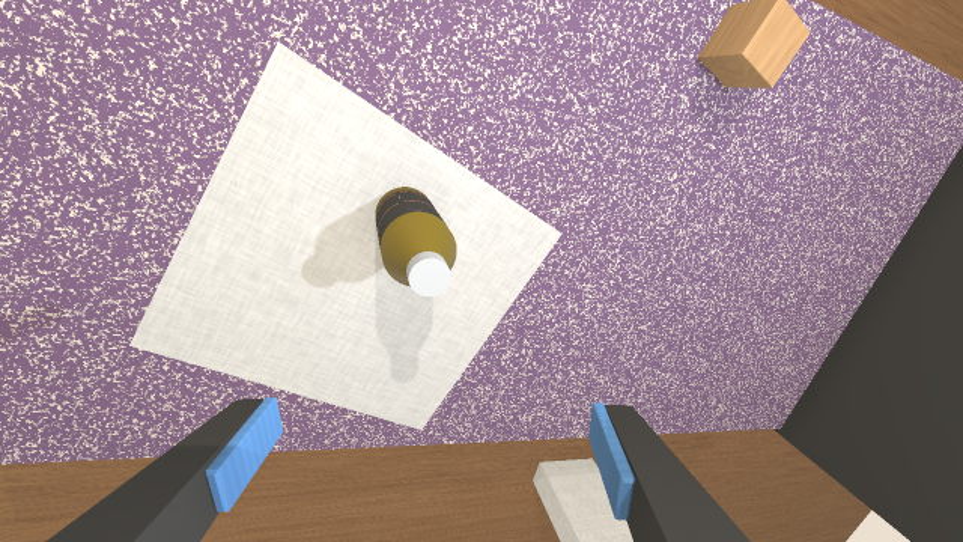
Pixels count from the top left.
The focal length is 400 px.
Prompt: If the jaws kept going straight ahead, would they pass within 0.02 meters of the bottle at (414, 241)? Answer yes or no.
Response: No

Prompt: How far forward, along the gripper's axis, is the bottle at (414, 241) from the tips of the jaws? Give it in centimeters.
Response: 22.2 centimeters

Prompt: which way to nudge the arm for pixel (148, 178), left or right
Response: Left

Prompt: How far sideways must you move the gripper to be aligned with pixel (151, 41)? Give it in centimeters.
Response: Left by 24.9 centimeters

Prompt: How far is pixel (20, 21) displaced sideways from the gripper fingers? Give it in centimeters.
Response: Left by 32.2 centimeters

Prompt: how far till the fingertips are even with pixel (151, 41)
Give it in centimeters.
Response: 27.8 centimeters

